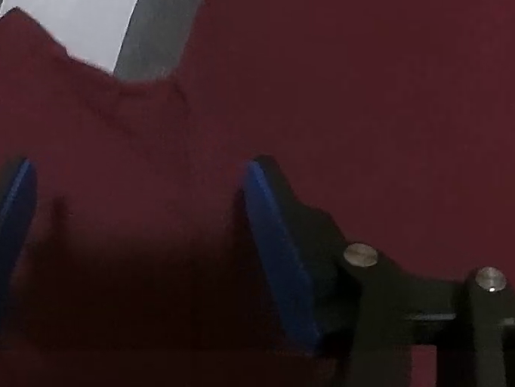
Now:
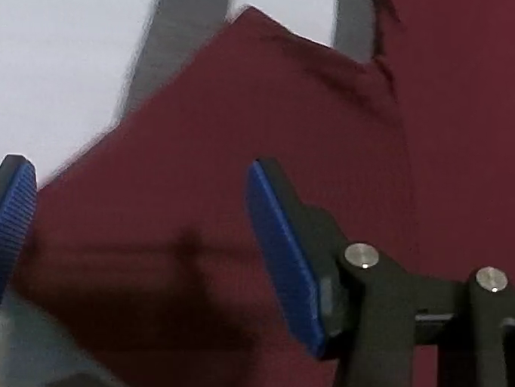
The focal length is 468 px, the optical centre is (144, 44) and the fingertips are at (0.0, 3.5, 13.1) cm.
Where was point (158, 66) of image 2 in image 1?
out of view
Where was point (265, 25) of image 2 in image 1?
[25, 32]
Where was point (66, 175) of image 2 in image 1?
out of view
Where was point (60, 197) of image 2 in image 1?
out of view
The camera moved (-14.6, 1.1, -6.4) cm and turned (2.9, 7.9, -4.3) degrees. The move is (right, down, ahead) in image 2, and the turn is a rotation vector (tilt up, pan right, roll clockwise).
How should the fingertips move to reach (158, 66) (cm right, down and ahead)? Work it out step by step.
Same point in image 1: out of view, so can't triangulate
Estimated depth ≈ 24.9 cm
Right of the camera = (x − centre x) × depth ÷ focal length = (158 − 144) × 24.9 ÷ 468 = 0.7 cm
Down from the camera = (y − centre y) × depth ÷ focal length = (66 − 44) × 24.9 ÷ 468 = 1.2 cm
From the fingertips = (right, down, depth) − fingertips = (0.7, 1.2, 24.9) − (0.0, 3.5, 13.1) = (0.7, -2.3, 11.8) cm
If I closed now, would that point be between the fingertips? no
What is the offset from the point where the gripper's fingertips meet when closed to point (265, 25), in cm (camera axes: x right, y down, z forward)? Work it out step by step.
Same point in image 1: (25, 32)
Lens distortion: small
With the camera's turn undone = (25, 32) rotated by (-2.9, -7.9, 4.3) degrees = (-46, 44)
Disparity in x = -46 − 265 = -311 px
Pixels from centre = -46 − 144 = -190 px
Depth = (focal length × move right − pixels from centre × move ahead) ÷ disparity = (468 × (-14.6) − (-190) × (-6.4)) ÷ (-311) = (-6832.8 − 1216) ÷ (-311) = -8048.8 ÷ (-311) = 25.9 cm
Right of the camera ≈ 6.9 cm
Down from the camera ≈ -1.1 cm
From the fingertips = (right, down, depth) − fingertips = (6.9, -1.1, 25.9) − (0.0, 3.5, 13.1) = (6.9, -4.6, 12.8) cm
If I closed now, would that point be between the fingertips? no
